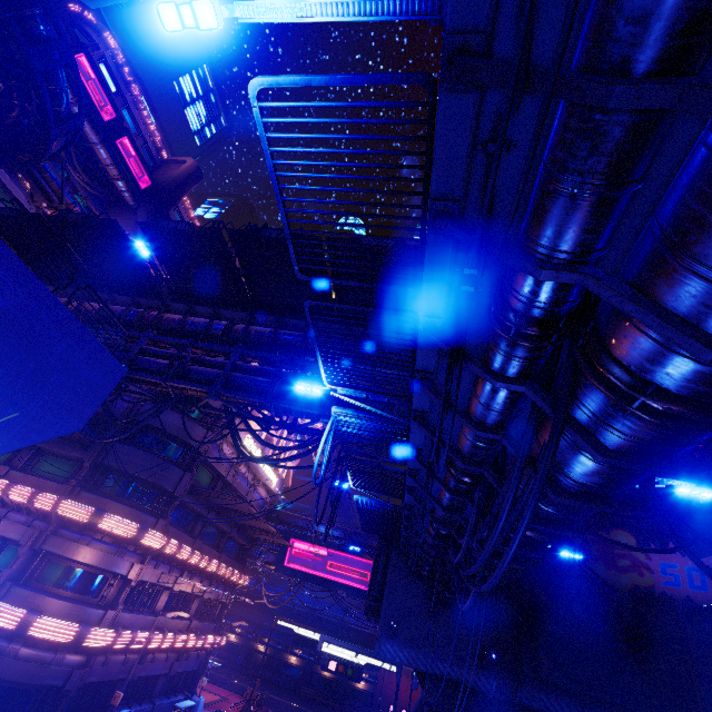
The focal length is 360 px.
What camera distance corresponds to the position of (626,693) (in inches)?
655

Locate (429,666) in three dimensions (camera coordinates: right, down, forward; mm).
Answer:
(3685, 15490, 17734)

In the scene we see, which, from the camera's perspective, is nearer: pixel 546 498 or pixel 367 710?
pixel 546 498

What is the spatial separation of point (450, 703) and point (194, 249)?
80.1ft

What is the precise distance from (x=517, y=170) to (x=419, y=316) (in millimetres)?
2527

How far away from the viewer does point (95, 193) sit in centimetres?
4372

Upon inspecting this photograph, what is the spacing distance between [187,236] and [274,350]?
20.2ft

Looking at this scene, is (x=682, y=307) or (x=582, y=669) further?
(x=582, y=669)

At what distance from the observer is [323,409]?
13.8 m

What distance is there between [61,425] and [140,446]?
11783 millimetres

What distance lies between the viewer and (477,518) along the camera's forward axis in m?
8.69

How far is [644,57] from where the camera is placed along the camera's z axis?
2.37 meters

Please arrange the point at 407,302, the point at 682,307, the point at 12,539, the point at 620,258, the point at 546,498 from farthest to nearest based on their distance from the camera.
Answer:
the point at 12,539
the point at 407,302
the point at 546,498
the point at 620,258
the point at 682,307

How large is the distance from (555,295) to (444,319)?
2109 millimetres

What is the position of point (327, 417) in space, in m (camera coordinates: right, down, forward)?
(-1.09, 2.36, 13.62)

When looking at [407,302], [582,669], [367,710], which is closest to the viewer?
[407,302]

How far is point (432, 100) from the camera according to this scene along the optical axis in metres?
3.83

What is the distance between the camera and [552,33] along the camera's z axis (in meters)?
3.07

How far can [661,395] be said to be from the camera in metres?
3.52

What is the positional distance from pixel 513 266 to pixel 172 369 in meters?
15.6

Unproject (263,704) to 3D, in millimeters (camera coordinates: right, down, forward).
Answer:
(-8945, 33585, 34281)

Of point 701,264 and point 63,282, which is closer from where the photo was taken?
point 701,264

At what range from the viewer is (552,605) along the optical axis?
63.3ft
